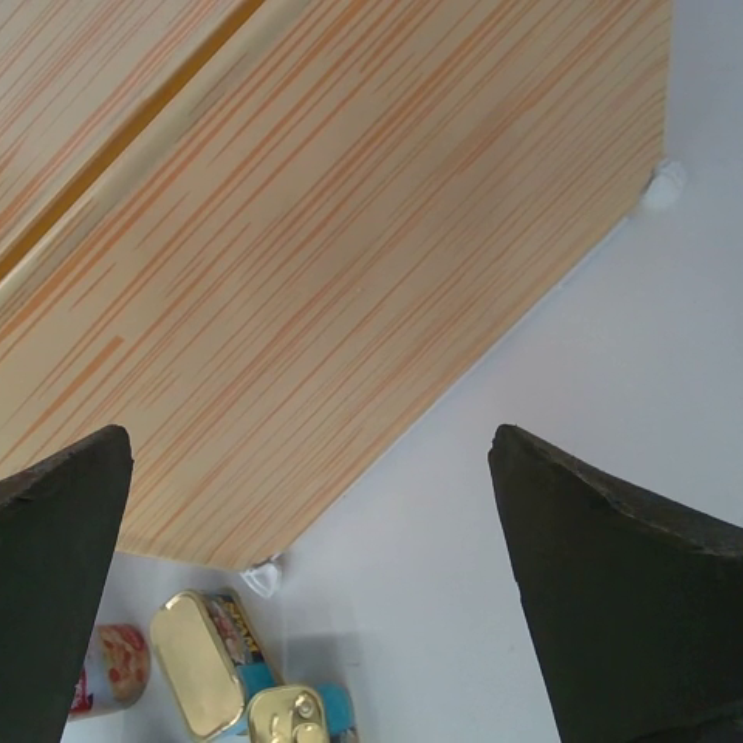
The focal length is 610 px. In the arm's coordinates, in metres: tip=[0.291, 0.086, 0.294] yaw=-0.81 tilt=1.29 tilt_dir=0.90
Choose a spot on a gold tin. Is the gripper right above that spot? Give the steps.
Gold tin: pixel (206, 649)
Spot straight below the gripper: (503, 541)
Offset right in the image ≈ -0.194 m
Offset up in the image ≈ -0.068 m
Image right, in the arm's axes = (cos(yaw), sin(yaw)) = (cos(-0.81), sin(-0.81)) = (0.689, -0.724)
Image up, in the arm's axes = (-sin(yaw), cos(yaw)) = (0.724, 0.689)
Move = offset right * image right + offset up * image up = -0.194 * (0.689, -0.724) + (-0.068) * (0.724, 0.689) = (-0.183, 0.094) m
New position = tip + move = (0.291, 0.086) + (-0.183, 0.094) = (0.108, 0.180) m
Length of the move = sqrt((-0.183)^2 + 0.094^2) = 0.206 m
Lined up (within 0.02 m)? 0.206 >= 0.02, so no
